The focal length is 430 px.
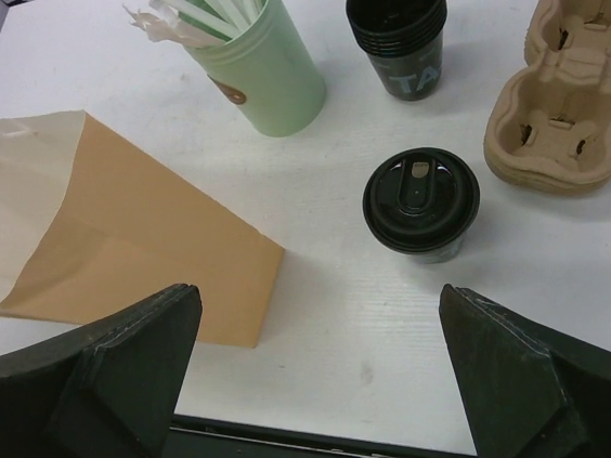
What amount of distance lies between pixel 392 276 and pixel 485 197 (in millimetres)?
119

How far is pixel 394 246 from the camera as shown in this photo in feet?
1.08

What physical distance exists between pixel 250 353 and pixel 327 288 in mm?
105

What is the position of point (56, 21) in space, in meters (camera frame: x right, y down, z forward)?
(-0.466, -0.391, 0.801)

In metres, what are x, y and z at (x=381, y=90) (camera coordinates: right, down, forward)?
(0.090, -0.162, 0.492)

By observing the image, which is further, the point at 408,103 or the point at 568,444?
the point at 408,103

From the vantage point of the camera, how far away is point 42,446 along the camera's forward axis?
0.233 ft

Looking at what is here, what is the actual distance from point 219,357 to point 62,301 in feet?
0.78

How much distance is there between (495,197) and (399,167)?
0.13 m

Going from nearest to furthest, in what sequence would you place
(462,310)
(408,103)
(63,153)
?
(462,310), (63,153), (408,103)

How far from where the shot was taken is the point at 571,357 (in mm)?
80

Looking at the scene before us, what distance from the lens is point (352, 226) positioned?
0.45 meters

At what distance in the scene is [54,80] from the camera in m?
0.74

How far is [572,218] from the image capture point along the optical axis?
1.233 ft

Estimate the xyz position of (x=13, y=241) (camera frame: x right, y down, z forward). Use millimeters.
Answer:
(-158, 7, 233)

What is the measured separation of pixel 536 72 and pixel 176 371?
1.237 ft

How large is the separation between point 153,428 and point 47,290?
158 millimetres

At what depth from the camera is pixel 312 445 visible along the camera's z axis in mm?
396

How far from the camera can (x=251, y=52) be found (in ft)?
1.31

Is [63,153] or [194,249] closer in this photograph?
[63,153]

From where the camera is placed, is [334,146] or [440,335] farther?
[334,146]

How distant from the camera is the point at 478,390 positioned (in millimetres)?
115

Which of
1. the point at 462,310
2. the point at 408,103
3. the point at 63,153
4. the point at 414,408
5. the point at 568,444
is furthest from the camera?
the point at 408,103
